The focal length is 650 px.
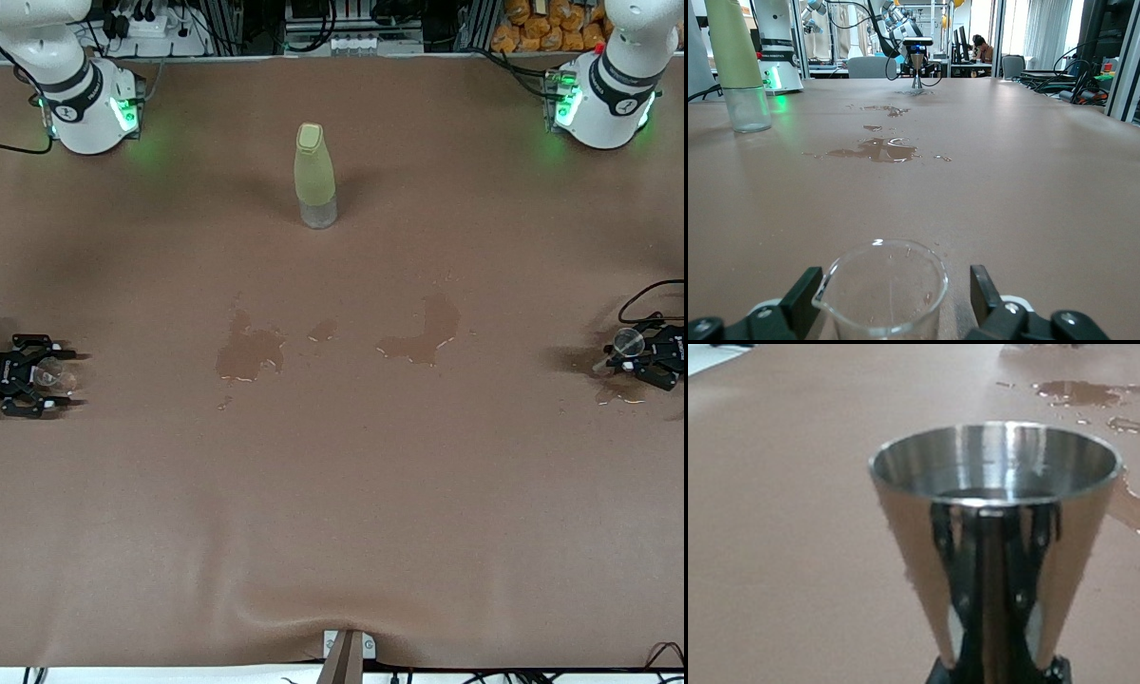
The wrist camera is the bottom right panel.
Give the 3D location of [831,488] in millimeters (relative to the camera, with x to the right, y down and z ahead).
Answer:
(-59, -19, 501)

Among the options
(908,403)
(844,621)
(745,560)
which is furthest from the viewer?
(908,403)

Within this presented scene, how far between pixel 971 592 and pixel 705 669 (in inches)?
9.17

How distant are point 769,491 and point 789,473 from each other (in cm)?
3.6

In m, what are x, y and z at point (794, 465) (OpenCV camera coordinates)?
(-0.095, -0.040, 0.554)

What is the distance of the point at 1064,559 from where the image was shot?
10.7 centimetres

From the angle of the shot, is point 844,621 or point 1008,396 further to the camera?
point 1008,396

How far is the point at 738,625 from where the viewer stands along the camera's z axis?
0.34 metres

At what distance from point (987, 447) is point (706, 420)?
0.60 metres

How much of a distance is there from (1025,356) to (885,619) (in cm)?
68.9

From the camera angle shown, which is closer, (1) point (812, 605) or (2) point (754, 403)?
(1) point (812, 605)

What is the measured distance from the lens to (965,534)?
0.338ft

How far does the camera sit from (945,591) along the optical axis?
4.41 inches

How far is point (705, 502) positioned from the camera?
1.620ft

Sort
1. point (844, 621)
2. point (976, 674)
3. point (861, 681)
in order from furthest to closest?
point (844, 621) → point (861, 681) → point (976, 674)

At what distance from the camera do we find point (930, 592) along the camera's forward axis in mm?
116

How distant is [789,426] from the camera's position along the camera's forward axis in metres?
0.66

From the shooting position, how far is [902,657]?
0.30 metres

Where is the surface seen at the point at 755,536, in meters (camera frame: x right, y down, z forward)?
(-0.097, 0.013, 0.434)

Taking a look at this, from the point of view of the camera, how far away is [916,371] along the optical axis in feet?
2.84

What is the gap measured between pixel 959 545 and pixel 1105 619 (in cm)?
23.3

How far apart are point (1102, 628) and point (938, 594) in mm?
216

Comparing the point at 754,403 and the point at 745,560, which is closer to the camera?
the point at 745,560
